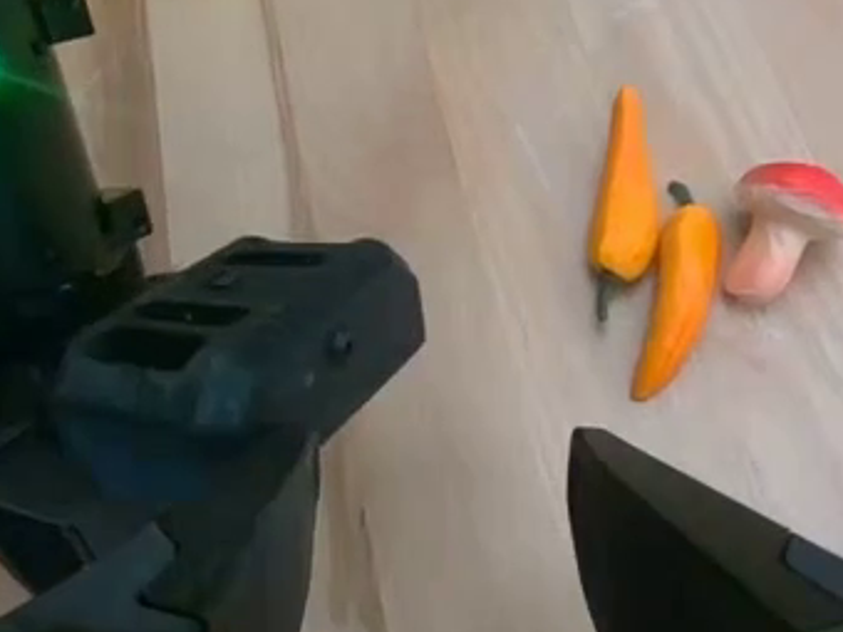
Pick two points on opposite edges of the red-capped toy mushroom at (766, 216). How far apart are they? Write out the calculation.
Actual size ≈ 2.3 cm
Endpoints: (738, 183), (800, 254)
Size in the image = √((800 - 738)² + (254 - 183)²) = 94 px
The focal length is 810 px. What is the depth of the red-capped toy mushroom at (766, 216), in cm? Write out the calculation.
Depth = focal length × actual size / size in the image = 810 × 2.3 / 94 = 19.8 cm
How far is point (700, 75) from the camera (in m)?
0.232
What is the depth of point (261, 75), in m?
0.272
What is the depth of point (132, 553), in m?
0.068
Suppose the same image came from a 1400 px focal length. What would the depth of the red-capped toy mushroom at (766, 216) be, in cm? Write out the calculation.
Depth = focal length × actual size / size in the image = 1400 × 2.3 / 94 = 34.3 cm
